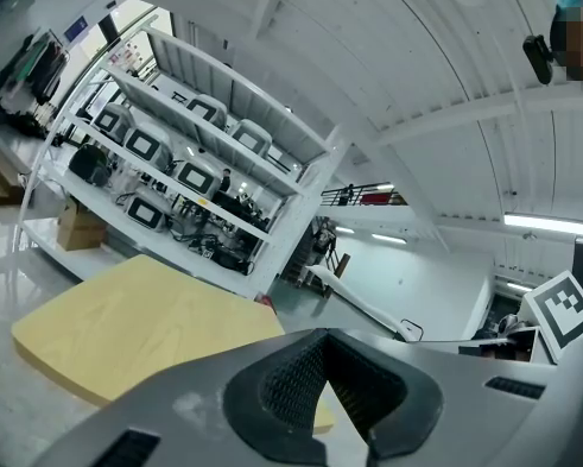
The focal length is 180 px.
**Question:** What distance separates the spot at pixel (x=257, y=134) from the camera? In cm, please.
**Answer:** Around 127.4 centimeters.

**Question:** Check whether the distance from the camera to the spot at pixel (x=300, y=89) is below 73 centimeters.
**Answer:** No.

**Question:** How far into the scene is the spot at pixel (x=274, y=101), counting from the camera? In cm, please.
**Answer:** Its depth is about 117.7 centimeters.

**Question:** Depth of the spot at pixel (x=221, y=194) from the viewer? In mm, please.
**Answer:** Somewhere near 1439 millimeters.

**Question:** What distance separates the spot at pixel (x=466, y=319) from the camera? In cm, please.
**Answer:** Around 240.5 centimeters.

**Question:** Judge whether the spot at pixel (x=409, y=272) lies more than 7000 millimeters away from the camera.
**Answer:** No.

